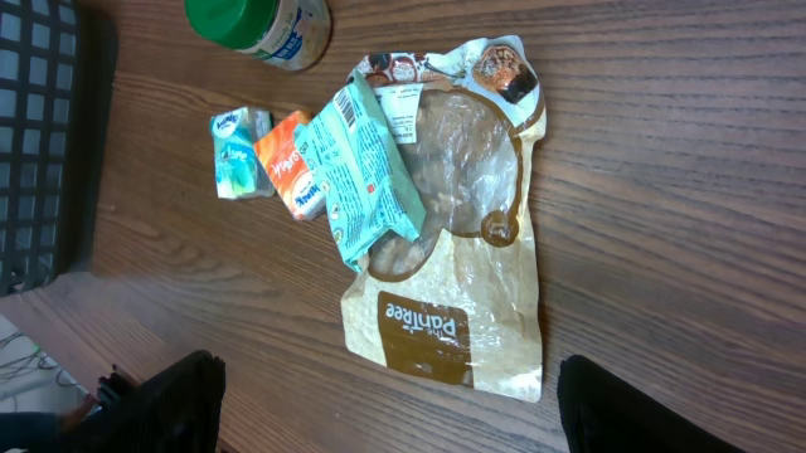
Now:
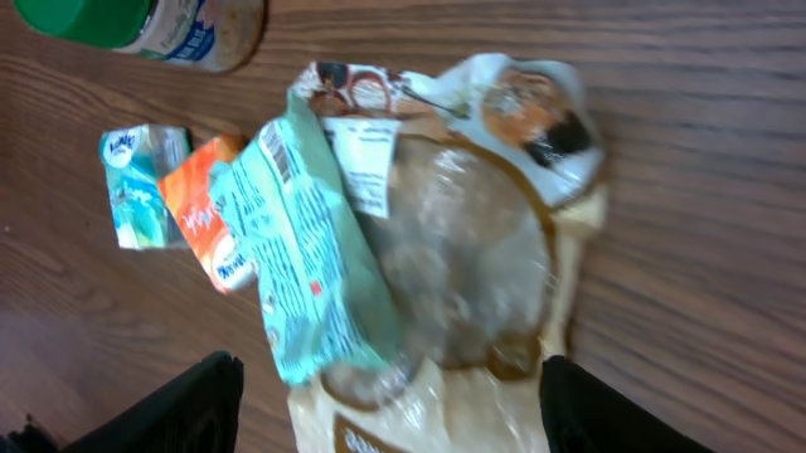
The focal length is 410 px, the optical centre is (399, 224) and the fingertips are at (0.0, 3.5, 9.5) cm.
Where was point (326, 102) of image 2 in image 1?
[375, 79]
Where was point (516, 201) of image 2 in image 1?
[495, 125]
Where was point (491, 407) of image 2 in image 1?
[486, 263]
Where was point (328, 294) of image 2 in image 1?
[379, 188]
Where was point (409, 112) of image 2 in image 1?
[429, 79]
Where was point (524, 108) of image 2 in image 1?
[498, 70]
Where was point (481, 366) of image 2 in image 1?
[479, 237]
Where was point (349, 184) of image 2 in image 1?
[391, 126]
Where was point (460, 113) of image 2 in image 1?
[459, 76]
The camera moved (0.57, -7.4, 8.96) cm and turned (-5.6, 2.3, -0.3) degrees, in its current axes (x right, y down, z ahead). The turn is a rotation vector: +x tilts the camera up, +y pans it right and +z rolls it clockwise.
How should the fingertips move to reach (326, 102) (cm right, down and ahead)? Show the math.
In image 1: (375, 79)
Lens distortion: small
With the camera's turn undone = (375, 79) rotated by (5.6, -2.3, 0.3) degrees = (358, 31)
Shift in y = 31 - 102 = -71 px
Pixels from centre = 31 - 224 = -193 px
Depth = (focal length * move down - pixels from centre * move ahead) / shift = (410 * (-7.4) - (-193) * 8.96) / (-71) = (-3034 - (-1729.28)) / (-71) = -1304.72 / (-71) = 18.4 cm
Right of the camera = (x - centre x) * depth / focal length = (326 - 399) * 18.4 / 410 = -3.3 cm
Down from the camera = (y - centre y) * depth / focal length = (102 - 224) * 18.4 / 410 = -5.5 cm
Offset = (right, down, depth) - fingertips = (-3.3, -5.5, 18.4) - (0.0, 3.5, 9.5) = (-3.3, -9.0, 8.9) cm
Between the fingers? no
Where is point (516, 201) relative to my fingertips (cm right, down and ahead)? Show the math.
In image 1: (495, 125)
Lens distortion: small
With the camera's turn undone = (495, 125) rotated by (5.6, -2.3, 0.3) degrees = (481, 83)
Shift in y = 83 - 201 = -118 px
Pixels from centre = 83 - 224 = -141 px
Depth = (focal length * move down - pixels from centre * move ahead) / shift = (410 * (-7.4) - (-141) * 8.96) / (-118) = (-3034 - (-1263.36)) / (-118) = -1770.64 / (-118) = 15.0 cm
Right of the camera = (x - centre x) * depth / focal length = (516 - 399) * 15.0 / 410 = 4.3 cm
Down from the camera = (y - centre y) * depth / focal length = (201 - 224) * 15.0 / 410 = -0.8 cm
Offset = (right, down, depth) - fingertips = (4.3, -0.8, 15.0) - (0.0, 3.5, 9.5) = (4.3, -4.3, 5.5) cm
Between the fingers? no
